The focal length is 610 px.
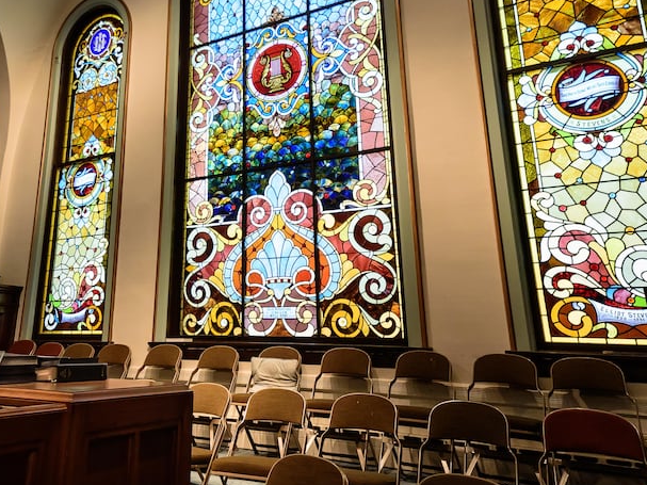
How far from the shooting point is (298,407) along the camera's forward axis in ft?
12.3

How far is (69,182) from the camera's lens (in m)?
6.34

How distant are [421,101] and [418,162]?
19.7 inches

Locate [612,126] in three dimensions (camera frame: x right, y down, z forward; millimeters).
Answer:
(1916, -839, 4447)

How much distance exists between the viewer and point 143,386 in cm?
291

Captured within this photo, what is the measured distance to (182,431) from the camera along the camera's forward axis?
117 inches

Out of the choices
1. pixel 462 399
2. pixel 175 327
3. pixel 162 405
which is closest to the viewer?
pixel 162 405

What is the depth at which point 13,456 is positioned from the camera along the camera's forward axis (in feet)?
6.92

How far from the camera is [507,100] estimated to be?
467 cm

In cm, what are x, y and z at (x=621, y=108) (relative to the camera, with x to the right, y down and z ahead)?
(198, -96, 444)

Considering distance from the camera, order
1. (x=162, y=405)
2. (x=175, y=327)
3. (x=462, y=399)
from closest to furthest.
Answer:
(x=162, y=405), (x=462, y=399), (x=175, y=327)

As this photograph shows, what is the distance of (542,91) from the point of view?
4.63 metres

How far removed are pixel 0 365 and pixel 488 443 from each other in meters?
2.55

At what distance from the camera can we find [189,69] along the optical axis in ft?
19.3

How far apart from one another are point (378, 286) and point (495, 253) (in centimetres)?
87

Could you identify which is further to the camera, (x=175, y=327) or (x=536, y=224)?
(x=175, y=327)

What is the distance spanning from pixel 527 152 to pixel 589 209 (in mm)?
550

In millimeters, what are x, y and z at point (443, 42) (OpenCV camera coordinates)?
(927, -1625, 4871)

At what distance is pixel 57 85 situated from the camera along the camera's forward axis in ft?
21.4

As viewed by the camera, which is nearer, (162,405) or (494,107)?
(162,405)

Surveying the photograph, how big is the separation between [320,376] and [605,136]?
2577mm

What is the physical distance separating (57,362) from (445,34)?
3.74 m

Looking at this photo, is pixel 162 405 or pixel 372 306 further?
pixel 372 306
